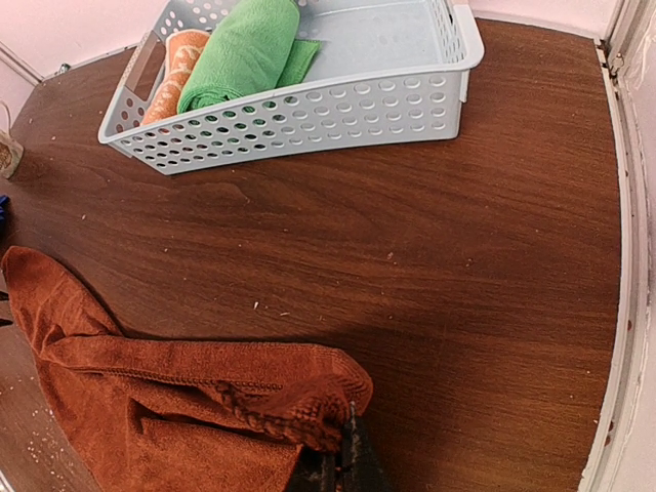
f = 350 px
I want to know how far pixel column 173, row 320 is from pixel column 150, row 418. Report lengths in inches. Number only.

3.3

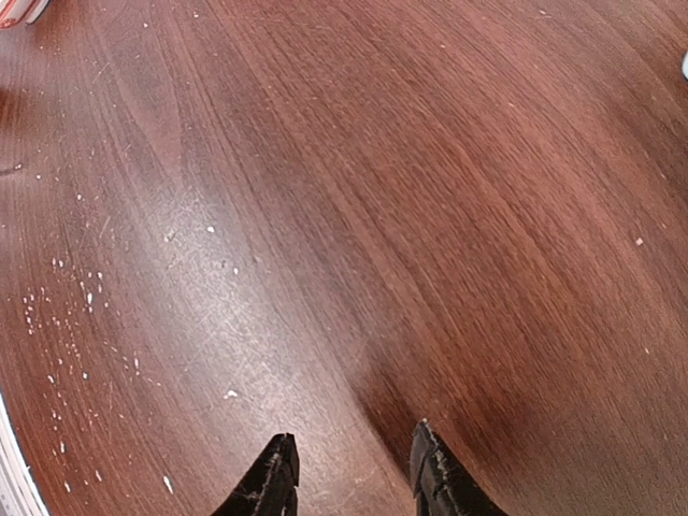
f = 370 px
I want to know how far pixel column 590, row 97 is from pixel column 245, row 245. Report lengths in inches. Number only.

5.7

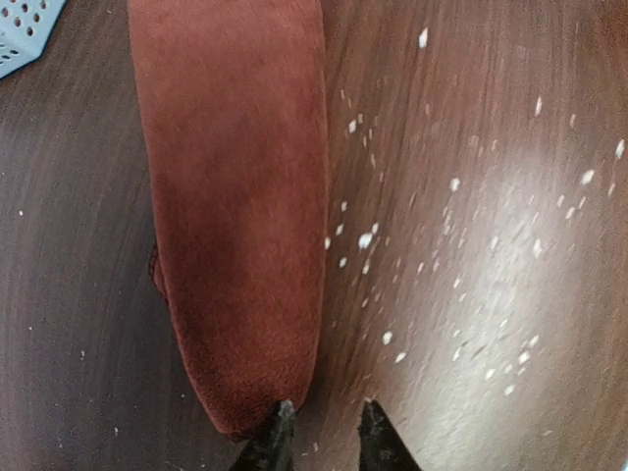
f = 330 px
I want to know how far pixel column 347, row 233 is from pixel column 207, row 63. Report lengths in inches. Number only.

4.1

